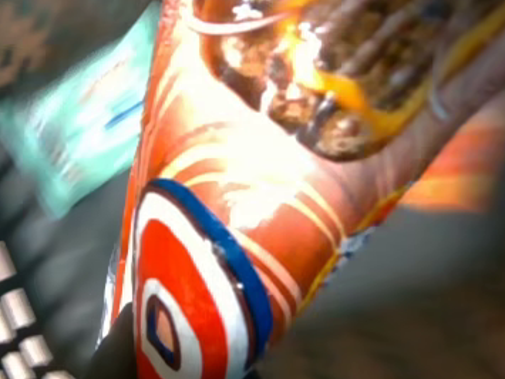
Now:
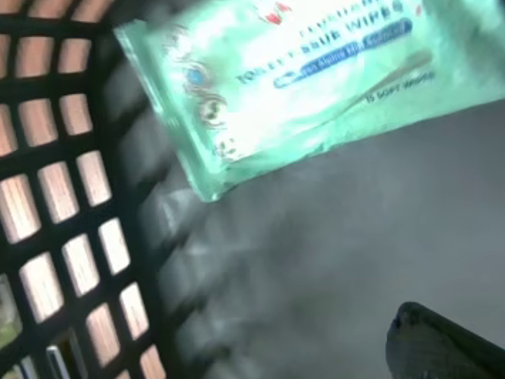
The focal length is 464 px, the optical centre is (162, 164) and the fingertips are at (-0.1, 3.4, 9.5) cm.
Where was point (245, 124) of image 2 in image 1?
[77, 160]
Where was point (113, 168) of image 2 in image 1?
out of view
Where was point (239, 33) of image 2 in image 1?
[67, 110]
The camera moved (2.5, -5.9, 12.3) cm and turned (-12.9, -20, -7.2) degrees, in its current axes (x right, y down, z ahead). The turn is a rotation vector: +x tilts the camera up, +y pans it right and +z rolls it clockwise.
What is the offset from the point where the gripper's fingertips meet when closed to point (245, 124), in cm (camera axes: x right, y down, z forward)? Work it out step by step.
Match in image 1: (77, 160)
Lens distortion: small
With the camera's turn undone = (77, 160) rotated by (12.9, 20, 7.2) degrees = (249, 52)
Disparity in y = 52 - 124 = -72 px
Pixels from centre = 52 - 164 = -112 px
Depth = (focal length × move down - pixels from centre × move ahead) / disparity = (464 × (-5.9) - (-112) × 12.3) / (-72) = (-2737.6 - (-1377.6)) / (-72) = -1360 / (-72) = 18.9 cm
Right of the camera = (x - centre x) × depth / focal length = (245 - 162) × 18.9 / 464 = 3.4 cm
Down from the camera = (y - centre y) × depth / focal length = (124 - 164) × 18.9 / 464 = -1.6 cm
Offset = (right, down, depth) - fingertips = (3.4, -1.6, 18.9) - (-0.1, 3.4, 9.5) = (3.5, -5.0, 9.4) cm
Between the fingers? no
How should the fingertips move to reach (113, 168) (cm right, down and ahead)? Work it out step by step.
Match in image 1: out of view, so can't triangulate
Estimated depth ≈ 23.9 cm
Right of the camera = (x - centre x) × depth / focal length = (113 - 162) × 23.9 / 464 = -2.5 cm
Down from the camera = (y - centre y) × depth / focal length = (168 - 164) × 23.9 / 464 = 0.2 cm
Offset = (right, down, depth) - fingertips = (-2.5, 0.2, 23.9) - (-0.1, 3.4, 9.5) = (-2.4, -3.2, 14.4) cm
Between the fingers? no
